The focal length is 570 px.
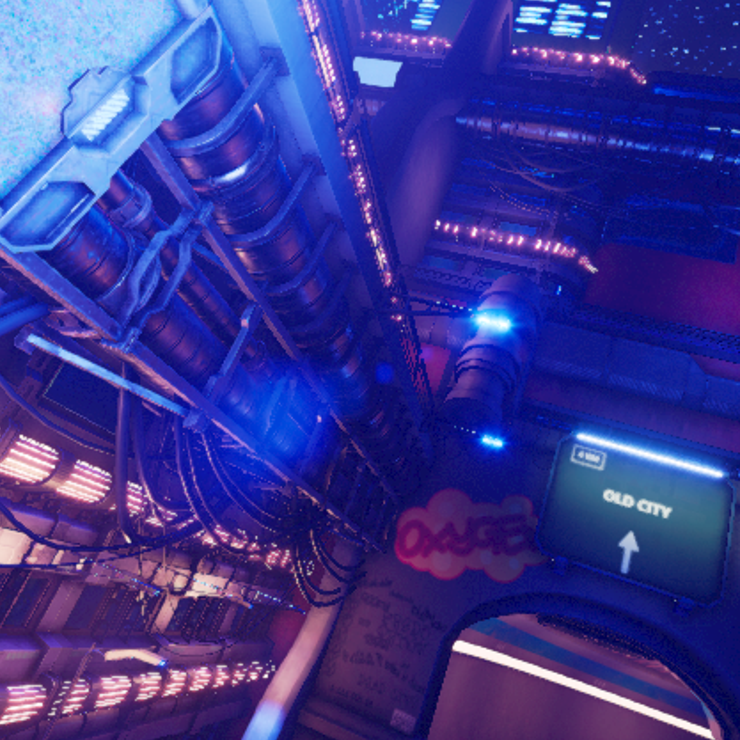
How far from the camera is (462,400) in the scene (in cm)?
2405

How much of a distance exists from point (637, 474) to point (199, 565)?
18.6 meters

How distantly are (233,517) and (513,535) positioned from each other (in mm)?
12576

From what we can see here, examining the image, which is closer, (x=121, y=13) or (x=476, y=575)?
(x=121, y=13)

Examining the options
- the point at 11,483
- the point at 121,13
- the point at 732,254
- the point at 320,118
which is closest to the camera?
the point at 121,13

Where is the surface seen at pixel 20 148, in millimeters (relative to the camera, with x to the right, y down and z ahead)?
(-2933, -1884, 4997)

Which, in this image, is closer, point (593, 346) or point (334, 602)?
point (334, 602)

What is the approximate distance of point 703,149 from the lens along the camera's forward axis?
38253mm

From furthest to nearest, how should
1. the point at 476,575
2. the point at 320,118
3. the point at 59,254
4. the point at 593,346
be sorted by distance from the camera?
the point at 593,346 → the point at 476,575 → the point at 320,118 → the point at 59,254

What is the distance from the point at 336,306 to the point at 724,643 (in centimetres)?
2181

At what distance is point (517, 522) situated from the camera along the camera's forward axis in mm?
25613

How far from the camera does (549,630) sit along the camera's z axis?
39.9 m

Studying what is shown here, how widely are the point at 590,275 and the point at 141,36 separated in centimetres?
4233

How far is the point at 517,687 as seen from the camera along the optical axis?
43113mm

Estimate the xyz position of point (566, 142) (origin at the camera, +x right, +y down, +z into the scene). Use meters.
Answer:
(15.09, -17.31, 41.93)

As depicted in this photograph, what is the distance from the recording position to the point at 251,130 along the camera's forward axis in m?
8.22

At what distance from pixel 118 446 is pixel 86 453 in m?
4.42

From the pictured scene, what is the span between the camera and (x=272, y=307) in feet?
38.1

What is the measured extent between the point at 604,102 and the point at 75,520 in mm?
43204

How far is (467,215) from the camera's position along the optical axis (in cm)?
4625

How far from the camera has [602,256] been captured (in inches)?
1688

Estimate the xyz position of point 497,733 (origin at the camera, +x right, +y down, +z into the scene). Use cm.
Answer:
(947, 2650, 4128)

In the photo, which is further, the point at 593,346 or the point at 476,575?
the point at 593,346
